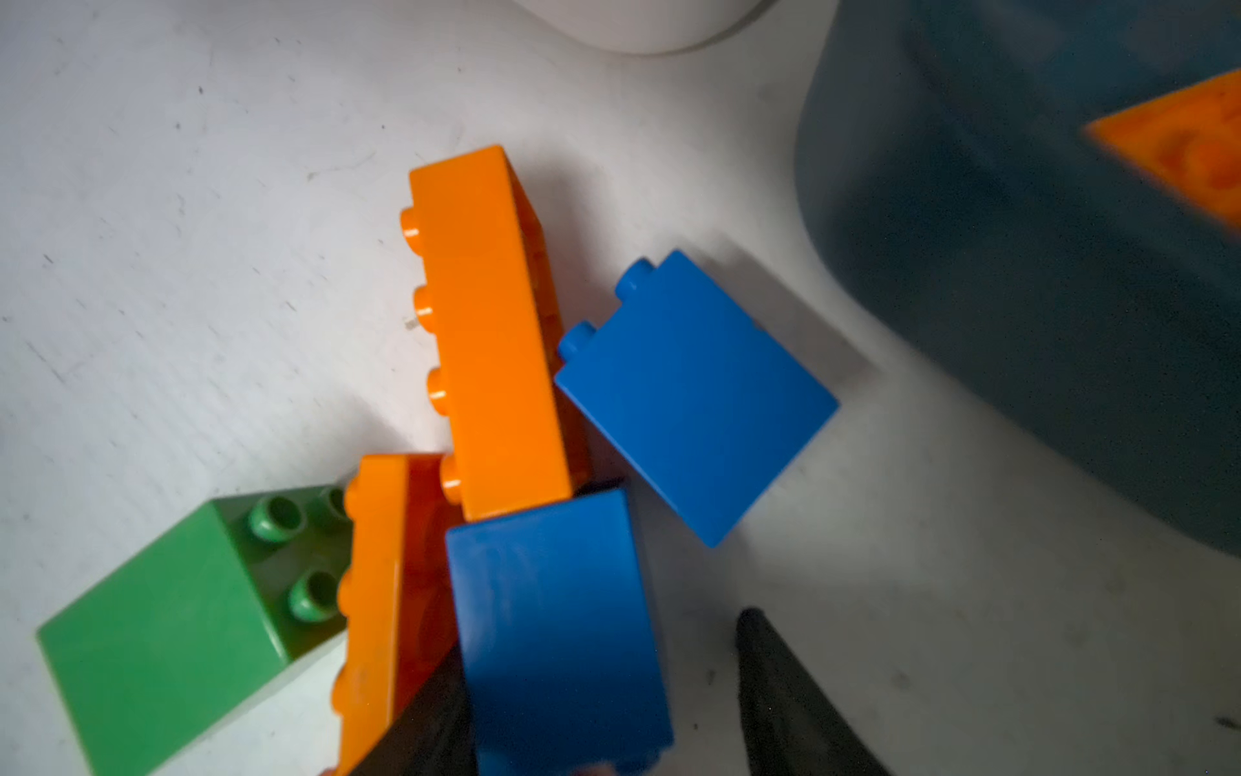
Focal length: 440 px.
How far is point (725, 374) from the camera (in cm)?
7.5
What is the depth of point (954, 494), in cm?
9.8
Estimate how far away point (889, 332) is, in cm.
10.4
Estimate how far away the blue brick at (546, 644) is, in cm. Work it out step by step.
True size: about 3.1 cm
Endpoints: (463, 659), (653, 627)
Size in the image = sqrt((653 - 463)^2 + (659 - 627)^2) = 193 px
Distance = focal length * true size / size in the image = 440 * 3.1 / 193 = 7.1 cm
